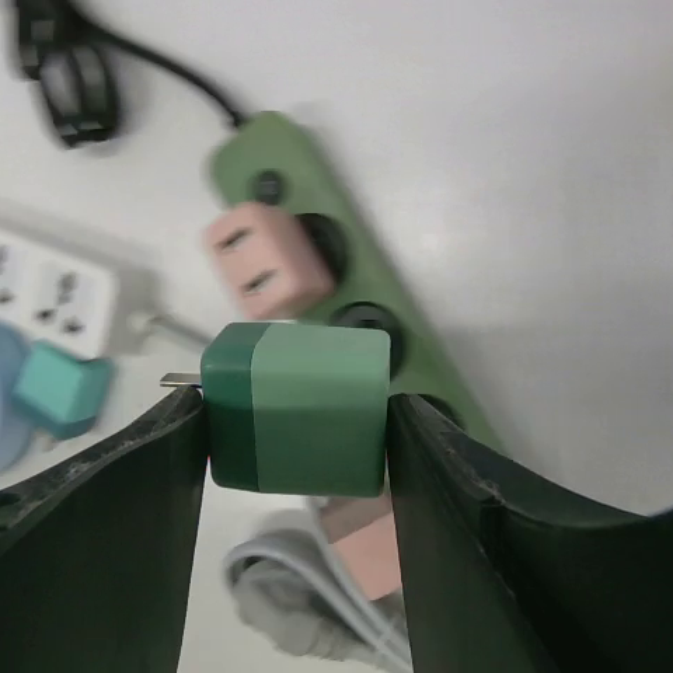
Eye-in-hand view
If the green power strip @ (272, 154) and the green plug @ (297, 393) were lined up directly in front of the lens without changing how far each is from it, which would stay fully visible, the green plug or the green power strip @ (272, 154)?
The green plug
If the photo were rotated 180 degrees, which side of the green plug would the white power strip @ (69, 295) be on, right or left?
Right
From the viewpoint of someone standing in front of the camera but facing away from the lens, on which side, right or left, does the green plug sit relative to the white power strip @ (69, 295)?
Right
